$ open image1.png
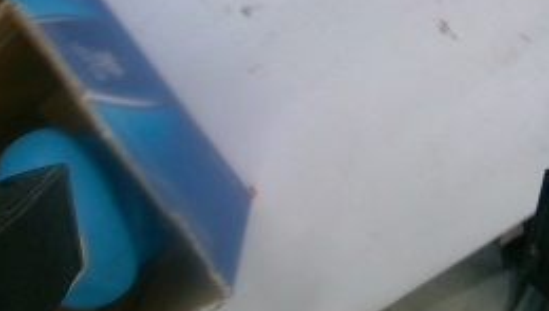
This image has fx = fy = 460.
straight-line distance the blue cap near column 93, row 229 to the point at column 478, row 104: 286 millimetres.
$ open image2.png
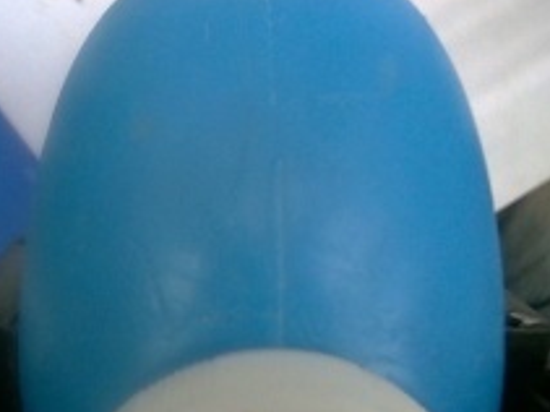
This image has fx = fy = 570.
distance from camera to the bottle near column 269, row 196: 68 millimetres.
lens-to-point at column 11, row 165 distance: 292 millimetres.
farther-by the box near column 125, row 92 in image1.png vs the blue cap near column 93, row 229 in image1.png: 38 millimetres.
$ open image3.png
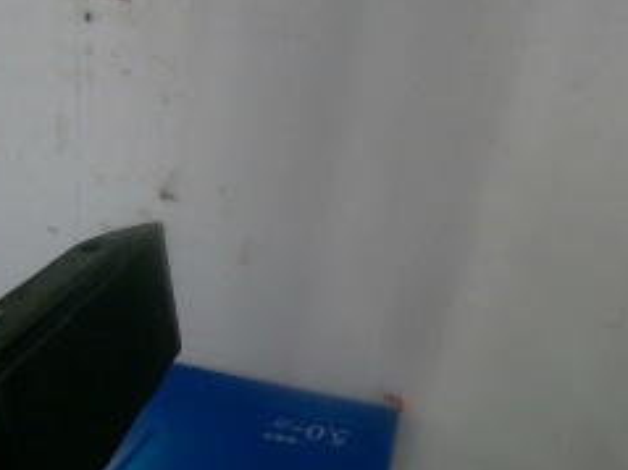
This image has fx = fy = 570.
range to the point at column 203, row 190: 247 millimetres.
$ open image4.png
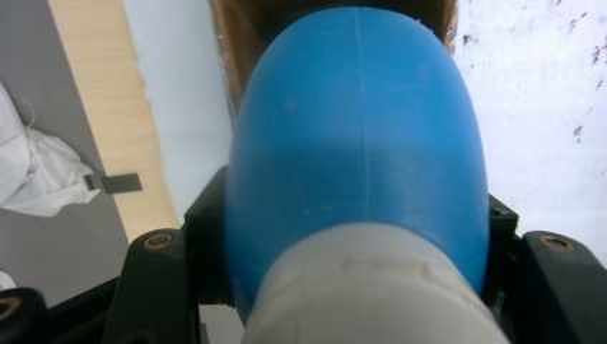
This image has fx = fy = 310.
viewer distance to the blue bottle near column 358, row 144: 66 millimetres.
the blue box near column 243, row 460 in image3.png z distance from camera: 218 millimetres.
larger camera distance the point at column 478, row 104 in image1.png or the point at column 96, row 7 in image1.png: The point at column 478, row 104 in image1.png.
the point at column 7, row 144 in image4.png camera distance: 981 millimetres.
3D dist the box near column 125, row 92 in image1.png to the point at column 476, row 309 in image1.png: 454 millimetres.
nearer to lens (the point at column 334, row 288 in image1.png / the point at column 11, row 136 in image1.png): The point at column 11, row 136 in image1.png.
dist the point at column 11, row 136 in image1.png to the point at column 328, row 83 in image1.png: 222 millimetres.
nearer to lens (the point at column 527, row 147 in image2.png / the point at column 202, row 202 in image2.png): The point at column 202, row 202 in image2.png.
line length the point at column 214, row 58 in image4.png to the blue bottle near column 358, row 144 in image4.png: 267 millimetres.
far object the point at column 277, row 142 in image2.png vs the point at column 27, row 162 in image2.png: The point at column 27, row 162 in image2.png.
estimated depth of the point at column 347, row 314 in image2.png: 67 millimetres.
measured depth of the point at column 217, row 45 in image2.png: 75 millimetres.
